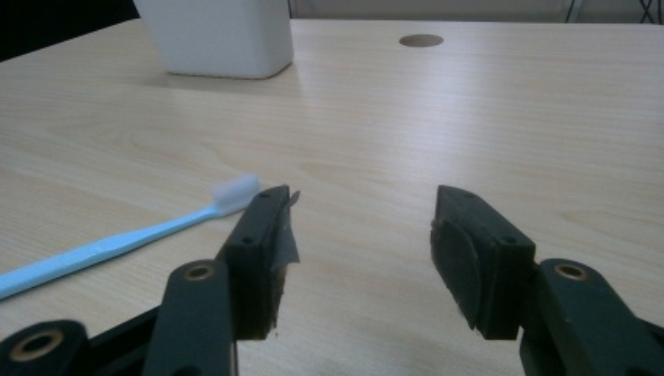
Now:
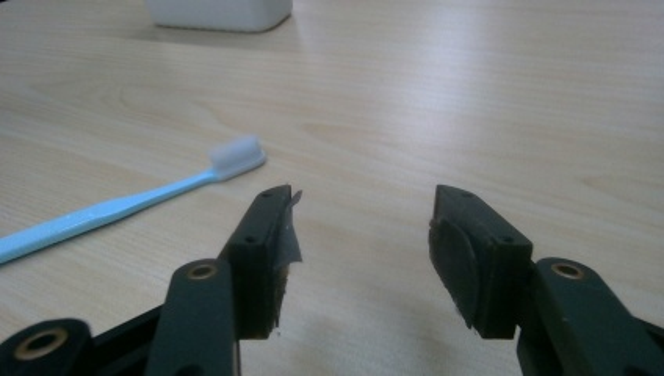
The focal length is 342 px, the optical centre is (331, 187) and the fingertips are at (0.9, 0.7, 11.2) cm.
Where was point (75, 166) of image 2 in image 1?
[86, 203]
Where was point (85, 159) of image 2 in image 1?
[95, 196]
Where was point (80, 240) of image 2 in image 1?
[86, 273]
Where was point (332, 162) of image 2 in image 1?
[327, 198]
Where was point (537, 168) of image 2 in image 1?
[521, 204]
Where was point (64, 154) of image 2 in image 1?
[76, 191]
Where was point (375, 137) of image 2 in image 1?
[367, 175]
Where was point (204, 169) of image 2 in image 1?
[206, 206]
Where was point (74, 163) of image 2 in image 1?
[85, 200]
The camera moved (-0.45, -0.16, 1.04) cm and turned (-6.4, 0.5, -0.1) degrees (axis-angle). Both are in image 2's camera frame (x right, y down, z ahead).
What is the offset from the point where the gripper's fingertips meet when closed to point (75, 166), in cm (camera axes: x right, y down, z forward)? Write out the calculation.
In image 1: (86, 203)
Lens distortion: small
Without the rotation = (86, 203) rotated by (6.4, -0.5, 0.1) degrees = (81, 164)
Shift in x = 81 - 75 = 6 px, too small to triangulate
Depth by eye: about 19.6 cm
Right of the camera = (x - centre x) * depth / focal length = (75 - 331) * 19.6 / 342 = -14.7 cm
Down from the camera = (y - centre y) * depth / focal length = (166 - 187) * 19.6 / 342 = -1.2 cm
Offset = (right, down, depth) - fingertips = (-14.7, -1.2, 19.6) - (0.9, 0.7, 11.2) = (-15.6, -1.9, 8.4) cm
Is that point where the fingertips would close? no
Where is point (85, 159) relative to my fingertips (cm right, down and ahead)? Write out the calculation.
In image 1: (95, 196)
Lens distortion: small
Without the rotation = (95, 196) rotated by (6.4, -0.5, 0.1) degrees = (90, 157)
Shift in x = 90 - 85 = 5 px, too small to triangulate
Depth by eye: about 20.1 cm
Right of the camera: about -14.6 cm
Down from the camera: about -1.7 cm
Offset = (right, down, depth) - fingertips = (-14.6, -1.7, 20.1) - (0.9, 0.7, 11.2) = (-15.5, -2.4, 8.9) cm
Is that point where the fingertips would close? no
